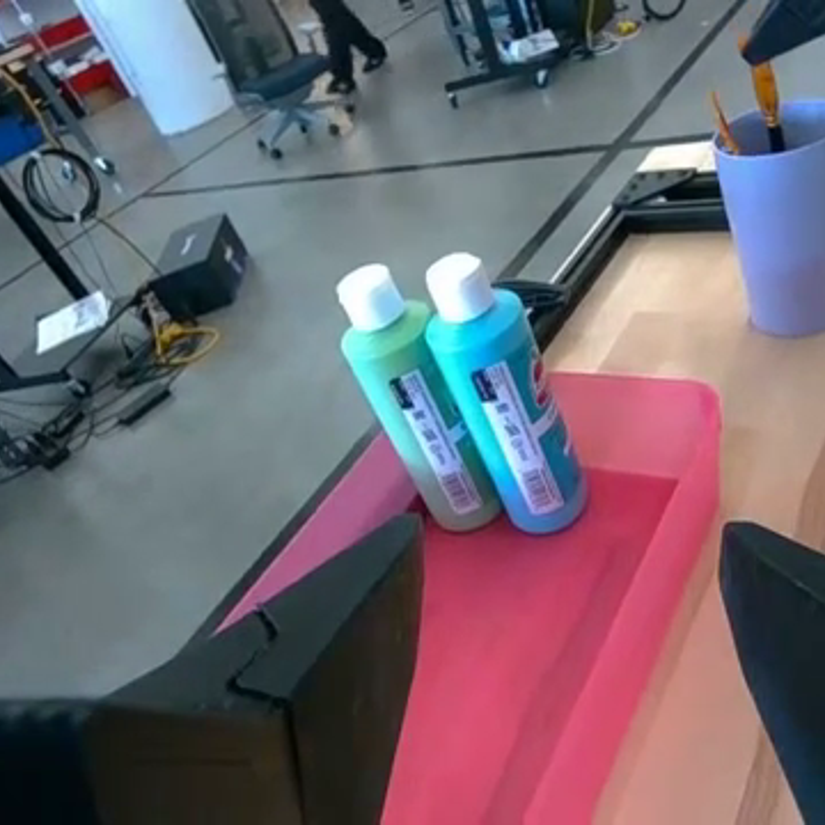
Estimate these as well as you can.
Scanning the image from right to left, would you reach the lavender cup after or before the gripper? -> before
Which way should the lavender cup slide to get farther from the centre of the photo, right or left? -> right
